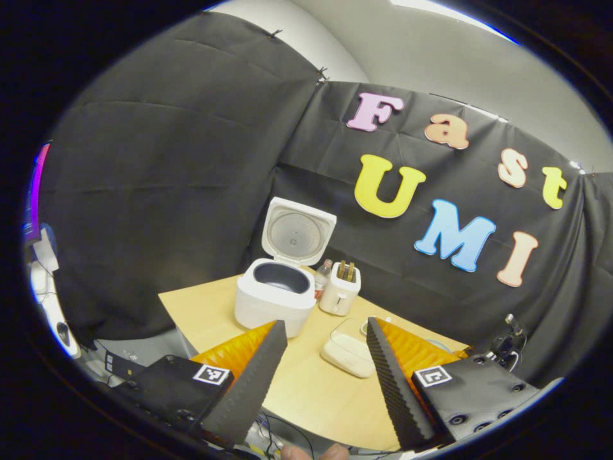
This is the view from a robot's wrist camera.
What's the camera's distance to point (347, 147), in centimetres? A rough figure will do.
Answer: 109 centimetres
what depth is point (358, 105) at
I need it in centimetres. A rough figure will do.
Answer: 103 centimetres
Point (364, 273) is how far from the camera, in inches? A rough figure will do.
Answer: 44 inches
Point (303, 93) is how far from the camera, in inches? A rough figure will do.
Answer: 45 inches
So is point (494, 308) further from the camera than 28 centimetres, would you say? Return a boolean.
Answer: true
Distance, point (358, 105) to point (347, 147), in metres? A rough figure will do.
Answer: 0.36 metres
